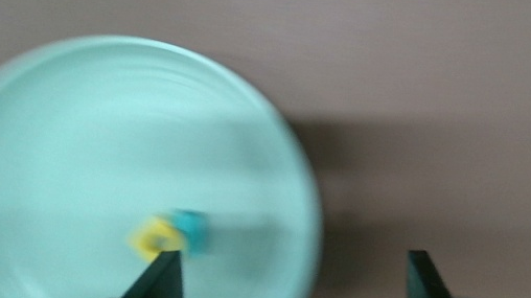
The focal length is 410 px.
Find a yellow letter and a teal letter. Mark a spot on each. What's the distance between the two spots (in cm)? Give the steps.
Yellow letter: pixel (151, 237), depth ~ 21.9 cm
Teal letter: pixel (190, 229), depth ~ 22.0 cm
Offset across the image ~ 2.2 cm
Depth offset = 22.0 - 21.9 = 0.1 cm
Total distance = sqrt(offset across the image**2 + depth offset**2) = sqrt(2.2**2 + 0.1**2) = 2.2 cm
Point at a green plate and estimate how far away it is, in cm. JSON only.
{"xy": [110, 145], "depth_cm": 22.0}
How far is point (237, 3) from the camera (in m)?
0.225
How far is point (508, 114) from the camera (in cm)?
23.3
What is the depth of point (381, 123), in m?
0.232
